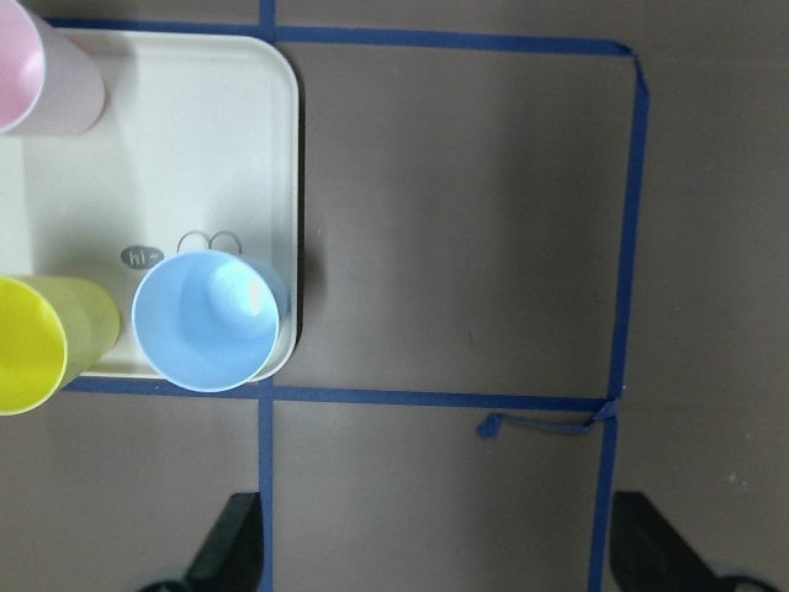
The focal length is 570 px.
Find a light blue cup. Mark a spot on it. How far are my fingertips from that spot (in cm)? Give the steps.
Where the fingertips would meet: at (441, 503), depth ≈ 16.0 cm
Light blue cup: at (210, 308), depth ≈ 37.0 cm
Forward = object depth − fingertip depth = 37.0 − 16.0 = 21.0 cm
Right of the fingertips ≈ -13.5 cm
Down from the fingertips ≈ -5.0 cm
Distance = √(forward² + right² + down²) = √(21.0² + (-13.5)² + (-5.0)²) = 25.5 cm
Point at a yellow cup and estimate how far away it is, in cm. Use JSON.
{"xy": [58, 321], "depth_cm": 30.0}
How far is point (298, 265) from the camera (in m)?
0.375
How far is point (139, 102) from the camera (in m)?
0.354
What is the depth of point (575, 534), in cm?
40.7
